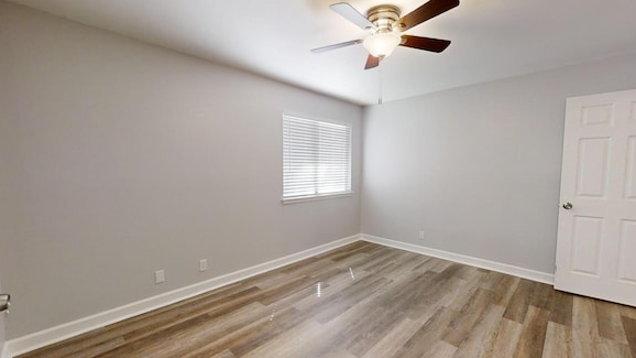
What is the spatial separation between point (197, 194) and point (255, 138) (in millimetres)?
940

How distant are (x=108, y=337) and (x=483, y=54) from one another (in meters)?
4.10

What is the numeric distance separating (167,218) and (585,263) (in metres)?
4.27

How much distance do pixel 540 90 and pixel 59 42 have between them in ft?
15.1

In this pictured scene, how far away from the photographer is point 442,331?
2.20m

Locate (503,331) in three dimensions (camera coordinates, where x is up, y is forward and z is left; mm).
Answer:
(-1243, 2199, -1514)

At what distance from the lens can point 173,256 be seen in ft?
8.68

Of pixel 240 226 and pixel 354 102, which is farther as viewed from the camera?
pixel 354 102

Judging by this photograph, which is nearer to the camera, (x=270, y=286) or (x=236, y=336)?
(x=236, y=336)

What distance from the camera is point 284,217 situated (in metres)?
3.64

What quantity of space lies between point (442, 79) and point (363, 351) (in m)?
3.14

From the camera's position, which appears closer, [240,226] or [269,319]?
[269,319]

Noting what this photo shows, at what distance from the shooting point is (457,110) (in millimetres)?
3768

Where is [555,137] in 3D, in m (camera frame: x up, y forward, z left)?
(0.47, 3.07, -2.66)

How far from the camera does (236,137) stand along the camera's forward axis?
122 inches

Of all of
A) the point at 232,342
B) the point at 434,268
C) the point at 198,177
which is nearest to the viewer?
the point at 232,342

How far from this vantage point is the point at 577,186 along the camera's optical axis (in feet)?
9.43

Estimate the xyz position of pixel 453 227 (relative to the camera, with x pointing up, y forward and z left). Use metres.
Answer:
(-0.69, 3.86, -1.93)

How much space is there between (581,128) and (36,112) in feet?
15.8

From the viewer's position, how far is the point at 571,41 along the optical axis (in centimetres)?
241

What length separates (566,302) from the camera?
268 cm

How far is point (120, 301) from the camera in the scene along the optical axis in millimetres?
2338

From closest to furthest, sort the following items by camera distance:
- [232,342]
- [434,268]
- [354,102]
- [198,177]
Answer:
[232,342]
[198,177]
[434,268]
[354,102]
